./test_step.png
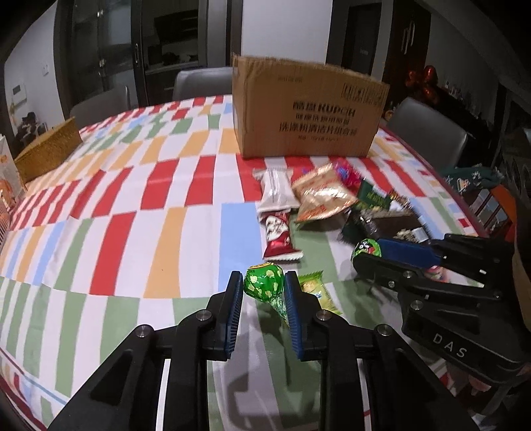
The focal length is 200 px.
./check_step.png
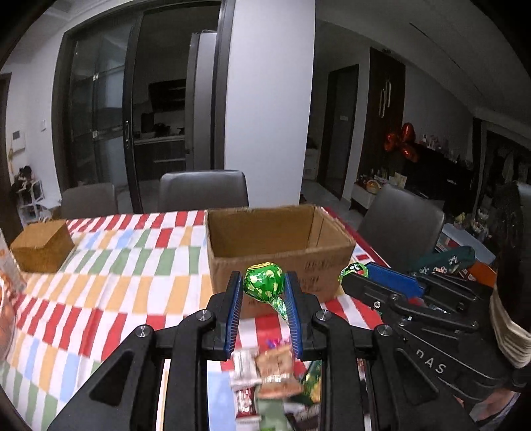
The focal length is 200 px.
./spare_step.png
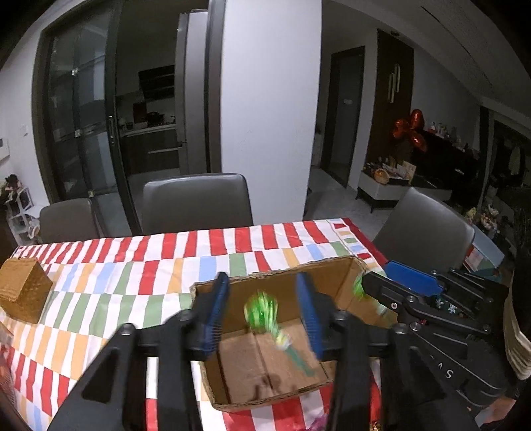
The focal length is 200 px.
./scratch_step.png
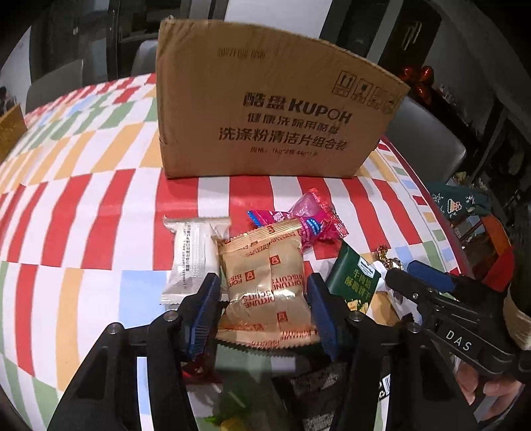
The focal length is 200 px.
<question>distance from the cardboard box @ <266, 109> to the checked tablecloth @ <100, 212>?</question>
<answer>Approx. 17.6 cm.</answer>
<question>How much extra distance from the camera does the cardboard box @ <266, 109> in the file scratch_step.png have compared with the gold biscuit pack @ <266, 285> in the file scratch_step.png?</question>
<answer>Approx. 3.5 cm.</answer>
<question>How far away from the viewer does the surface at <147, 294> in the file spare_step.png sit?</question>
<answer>Approx. 36.6 cm.</answer>
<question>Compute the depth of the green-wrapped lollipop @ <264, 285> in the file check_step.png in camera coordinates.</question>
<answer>Approx. 11.1 cm.</answer>
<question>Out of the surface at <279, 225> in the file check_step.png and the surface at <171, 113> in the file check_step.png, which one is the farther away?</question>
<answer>The surface at <171, 113> in the file check_step.png.</answer>
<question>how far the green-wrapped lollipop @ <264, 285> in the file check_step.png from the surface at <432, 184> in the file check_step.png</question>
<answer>Approx. 349.8 cm.</answer>
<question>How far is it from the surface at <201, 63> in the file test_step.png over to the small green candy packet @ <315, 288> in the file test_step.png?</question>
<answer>Approx. 173.2 cm.</answer>
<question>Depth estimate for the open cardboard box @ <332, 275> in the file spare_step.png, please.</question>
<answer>Approx. 28.5 cm.</answer>
